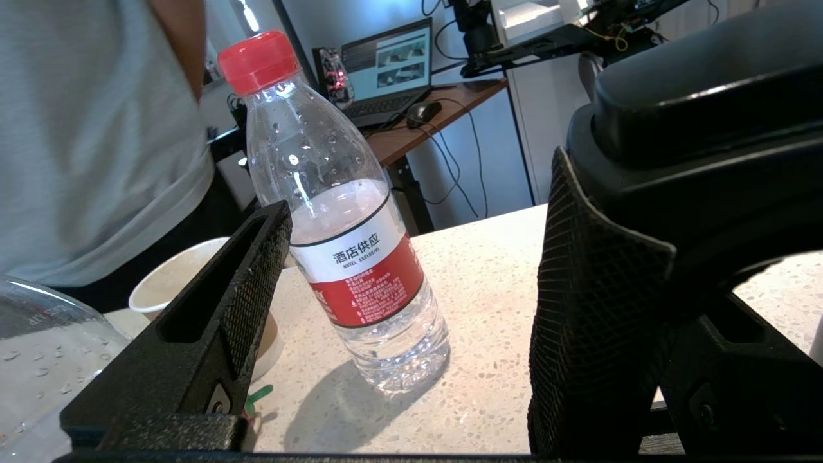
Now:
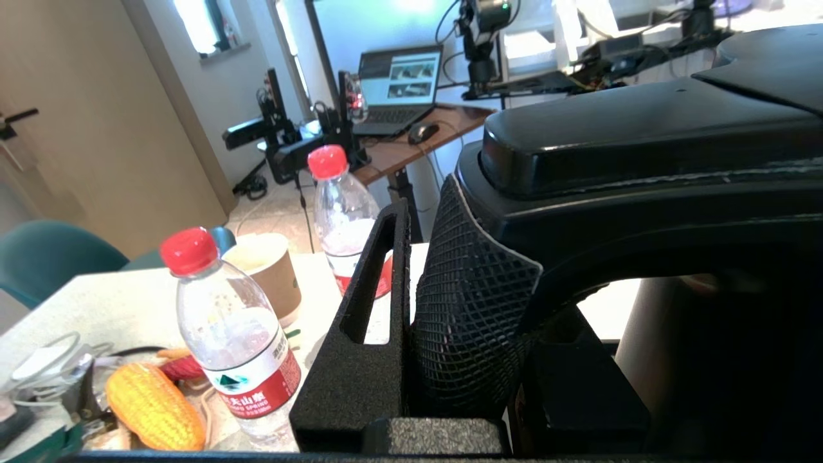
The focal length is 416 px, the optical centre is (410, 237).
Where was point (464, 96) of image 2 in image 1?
[464, 72]
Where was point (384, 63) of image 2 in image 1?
[369, 52]
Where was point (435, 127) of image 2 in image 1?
[437, 105]
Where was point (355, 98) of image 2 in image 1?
[336, 76]
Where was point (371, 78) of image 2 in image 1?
[357, 70]
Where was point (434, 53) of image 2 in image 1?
[423, 28]
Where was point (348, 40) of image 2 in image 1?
[323, 36]
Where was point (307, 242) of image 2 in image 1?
hidden
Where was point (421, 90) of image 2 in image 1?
[414, 72]
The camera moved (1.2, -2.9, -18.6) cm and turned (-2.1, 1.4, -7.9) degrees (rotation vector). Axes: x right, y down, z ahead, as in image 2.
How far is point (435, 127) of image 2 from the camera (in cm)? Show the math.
In image 1: (437, 105)
Lens distortion: small
With the camera's turn undone = (437, 105) rotated by (2.1, -1.4, 7.9) degrees = (446, 93)
Shift in y = 93 - 127 = -34 px
Pixels from centre = 93 - 237 = -144 px
Depth = (focal length · move down - pixels from centre · move ahead) / shift = (416 · (-2.9) - (-144) · (-18.6)) / (-34) = (-1206.4 - 2678.4) / (-34) = -3884.8 / (-34) = 114.3 cm
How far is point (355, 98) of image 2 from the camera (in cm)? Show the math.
In image 1: (336, 76)
Lens distortion: small
With the camera's turn undone = (336, 76) rotated by (2.1, -1.4, 7.9) degrees = (349, 48)
Shift in y = 48 - 98 = -50 px
Pixels from centre = 48 - 237 = -189 px
Depth = (focal length · move down - pixels from centre · move ahead) / shift = (416 · (-2.9) - (-189) · (-18.6)) / (-50) = (-1206.4 - 3515.4) / (-50) = -4721.8 / (-50) = 94.4 cm
